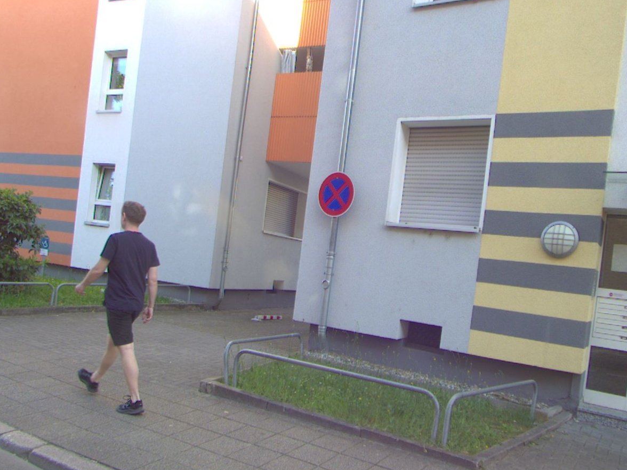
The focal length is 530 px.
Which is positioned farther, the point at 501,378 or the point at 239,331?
the point at 239,331

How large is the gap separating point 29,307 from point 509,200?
7.86 metres

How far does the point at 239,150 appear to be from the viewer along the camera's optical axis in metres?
12.3

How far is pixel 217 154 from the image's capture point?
39.9 ft

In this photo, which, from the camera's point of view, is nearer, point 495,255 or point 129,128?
point 495,255

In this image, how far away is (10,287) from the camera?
921 centimetres

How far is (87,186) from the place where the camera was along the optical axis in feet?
46.2

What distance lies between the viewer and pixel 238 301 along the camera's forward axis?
1324 centimetres

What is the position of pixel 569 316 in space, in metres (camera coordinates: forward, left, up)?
(5.58, -2.81, -0.86)

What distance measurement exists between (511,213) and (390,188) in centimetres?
162

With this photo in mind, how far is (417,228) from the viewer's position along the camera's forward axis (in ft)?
21.7

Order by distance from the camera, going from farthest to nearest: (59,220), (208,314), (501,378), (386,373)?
1. (59,220)
2. (208,314)
3. (386,373)
4. (501,378)

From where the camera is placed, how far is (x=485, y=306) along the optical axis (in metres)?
6.13

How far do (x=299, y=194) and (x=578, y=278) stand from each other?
1071 centimetres

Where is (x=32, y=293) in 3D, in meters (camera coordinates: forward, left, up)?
(9.93, 5.17, -1.06)

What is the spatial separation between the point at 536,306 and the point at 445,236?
4.38ft

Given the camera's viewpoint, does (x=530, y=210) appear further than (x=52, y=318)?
No

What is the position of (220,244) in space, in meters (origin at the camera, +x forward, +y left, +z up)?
(12.16, 2.10, -0.23)

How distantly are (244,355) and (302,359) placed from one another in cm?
123

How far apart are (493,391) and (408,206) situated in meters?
2.56

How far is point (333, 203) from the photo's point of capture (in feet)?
23.6

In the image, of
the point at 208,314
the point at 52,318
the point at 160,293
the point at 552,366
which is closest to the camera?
the point at 160,293

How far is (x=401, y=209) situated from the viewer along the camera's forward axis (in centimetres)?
718
